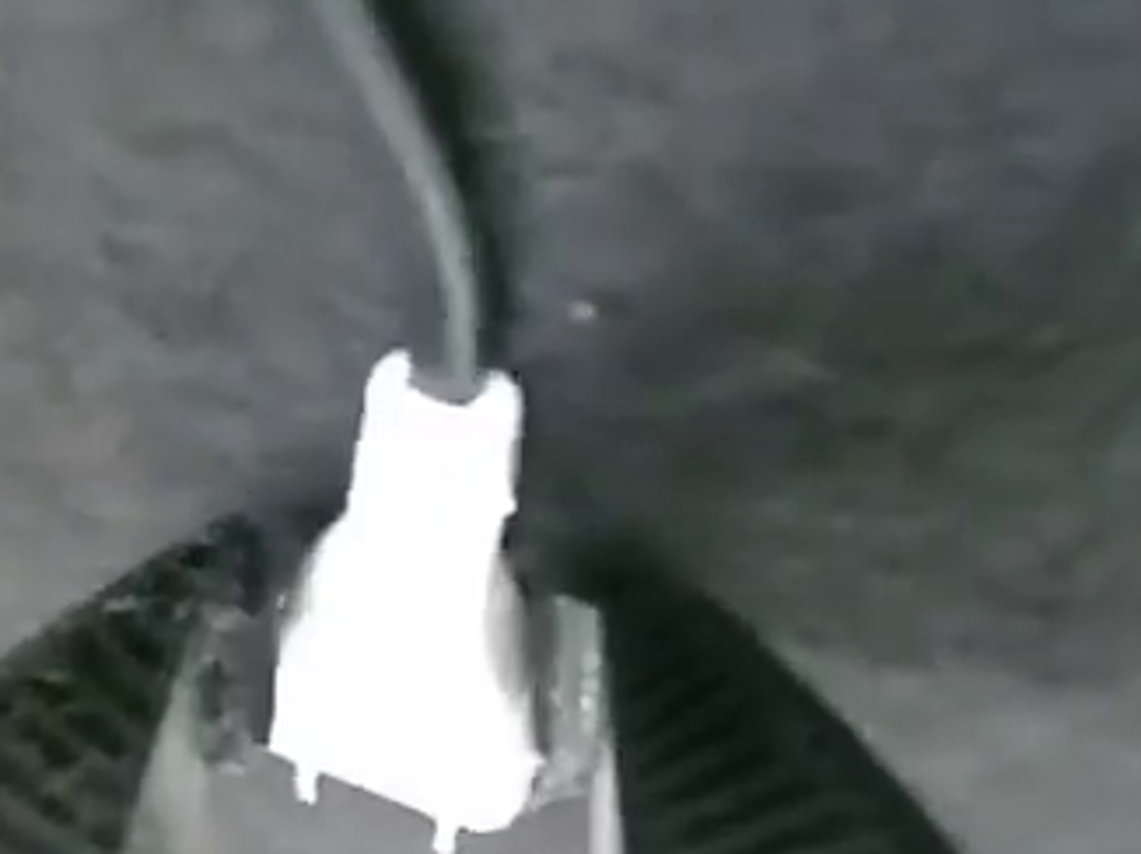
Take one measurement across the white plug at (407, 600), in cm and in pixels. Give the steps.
Real size ≈ 1.7 cm
Edge pixels: (294, 592), (521, 609)
Size in pixels = √((521 − 294)² + (609 − 592)²) = 228 px
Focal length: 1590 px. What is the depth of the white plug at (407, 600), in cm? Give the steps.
Distance = focal length × real size ÷ size in pixels = 1590 × 1.7 ÷ 228 = 11.9 cm
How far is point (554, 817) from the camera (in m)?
0.155
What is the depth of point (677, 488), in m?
0.107
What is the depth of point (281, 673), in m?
0.124
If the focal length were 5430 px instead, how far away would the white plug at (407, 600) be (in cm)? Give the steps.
Distance = focal length × real size ÷ size in pixels = 5430 × 1.7 ÷ 228 = 40.5 cm
